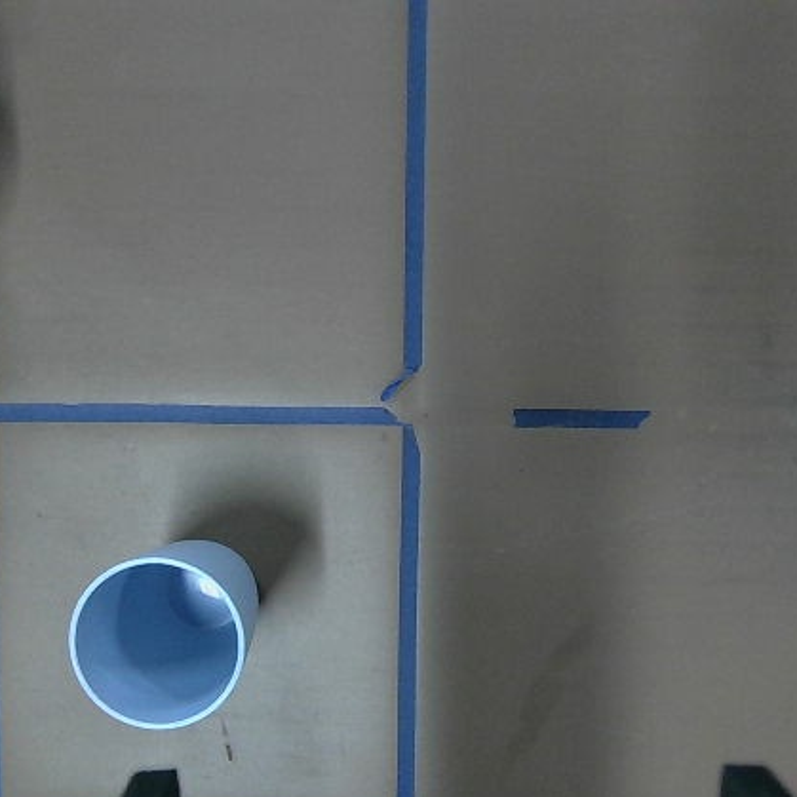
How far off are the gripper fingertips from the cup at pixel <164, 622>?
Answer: 353mm
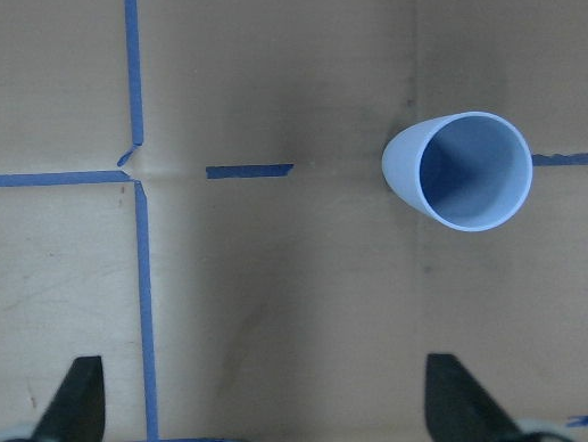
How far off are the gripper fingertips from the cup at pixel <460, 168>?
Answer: 328mm
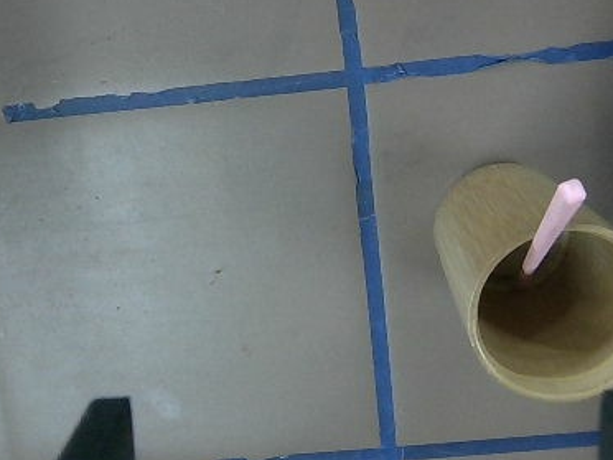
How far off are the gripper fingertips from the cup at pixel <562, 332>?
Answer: 254mm
